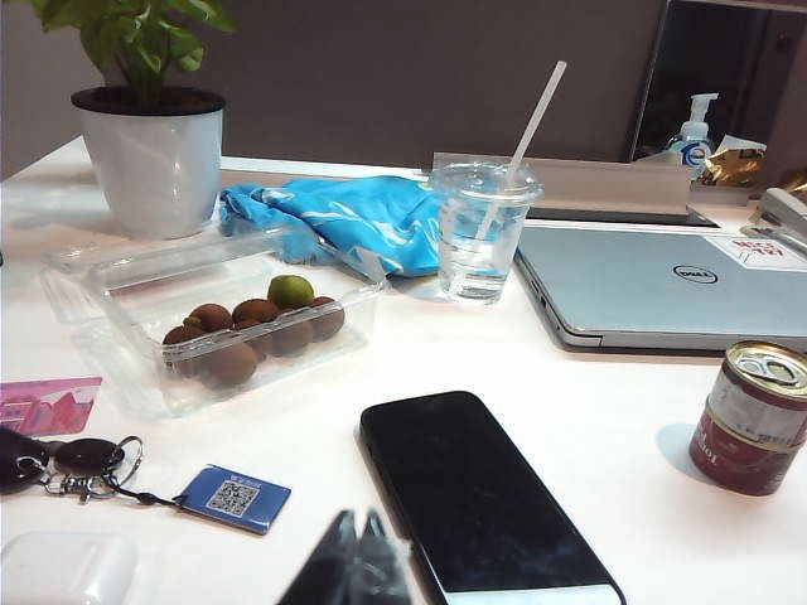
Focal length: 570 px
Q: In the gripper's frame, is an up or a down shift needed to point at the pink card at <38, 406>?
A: down
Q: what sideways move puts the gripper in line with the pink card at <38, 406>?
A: left by 218 millimeters
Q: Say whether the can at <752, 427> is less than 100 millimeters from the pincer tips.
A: no
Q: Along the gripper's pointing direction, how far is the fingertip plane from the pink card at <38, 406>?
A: ~205 millimeters
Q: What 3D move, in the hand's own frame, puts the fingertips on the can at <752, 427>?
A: right by 192 millimeters; down by 132 millimeters; forward by 179 millimeters
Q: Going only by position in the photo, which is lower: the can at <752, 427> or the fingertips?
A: the fingertips
